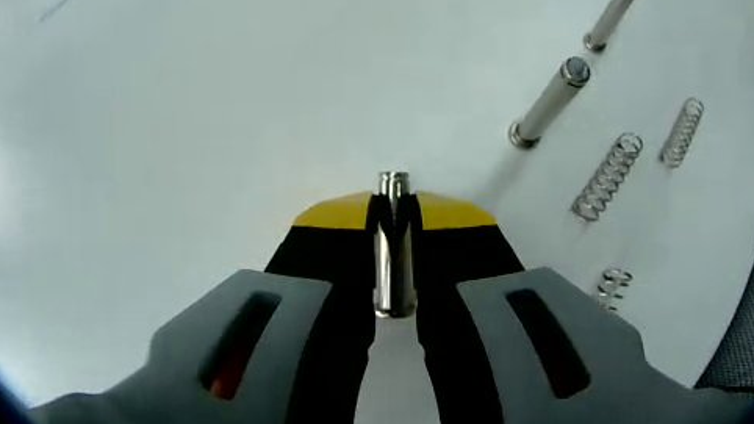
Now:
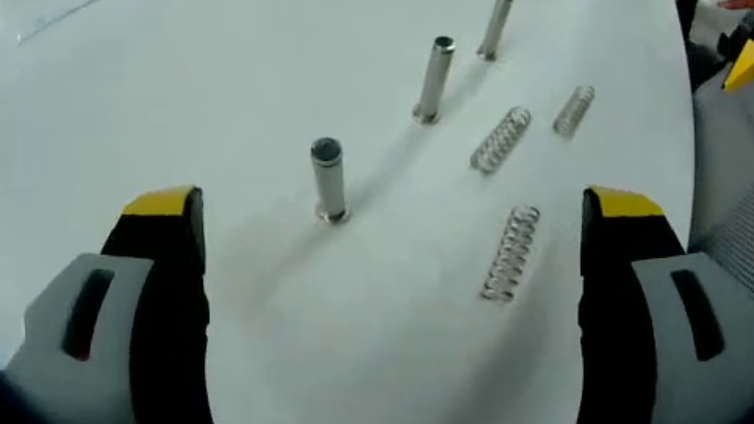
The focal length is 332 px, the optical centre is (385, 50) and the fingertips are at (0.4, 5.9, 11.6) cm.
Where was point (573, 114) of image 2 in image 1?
[681, 141]
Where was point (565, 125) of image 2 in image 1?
[672, 155]
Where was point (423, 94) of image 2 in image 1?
[527, 116]
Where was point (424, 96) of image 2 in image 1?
[529, 118]
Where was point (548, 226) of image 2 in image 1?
[637, 290]
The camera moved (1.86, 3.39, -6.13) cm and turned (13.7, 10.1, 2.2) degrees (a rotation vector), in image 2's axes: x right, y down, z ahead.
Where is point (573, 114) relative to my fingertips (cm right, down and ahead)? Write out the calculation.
Same point in image 1: (681, 141)
Lens distortion: too large to triangulate
Depth by eye ≈ 20.3 cm
Right of the camera ≈ 13.2 cm
Down from the camera ≈ 4.5 cm
Offset = (right, down, depth) − fingertips = (13.2, 4.5, 20.3) − (0.4, 5.9, 11.6) = (12.8, -1.4, 8.7) cm
Between the fingers? no
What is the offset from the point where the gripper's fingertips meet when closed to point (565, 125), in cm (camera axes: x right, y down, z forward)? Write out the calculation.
Same point in image 1: (672, 155)
Lens distortion: too large to triangulate
Depth by eye ≈ 19.6 cm
Right of the camera ≈ 12.1 cm
Down from the camera ≈ 5.1 cm
Offset = (right, down, depth) − fingertips = (12.1, 5.1, 19.6) − (0.4, 5.9, 11.6) = (11.7, -0.8, 8.0) cm
Between the fingers? no
